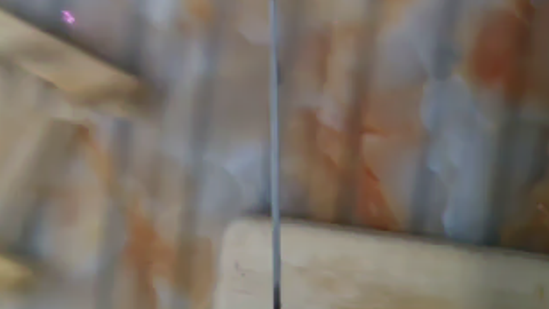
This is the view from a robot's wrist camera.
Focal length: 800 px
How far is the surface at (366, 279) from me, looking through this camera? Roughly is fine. Maybe 41 cm.
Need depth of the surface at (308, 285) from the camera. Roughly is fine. 42 cm or so.
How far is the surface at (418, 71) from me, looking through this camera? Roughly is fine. Approximately 41 cm.
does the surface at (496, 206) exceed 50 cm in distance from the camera Nope.
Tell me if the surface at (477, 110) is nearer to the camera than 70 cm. Yep.
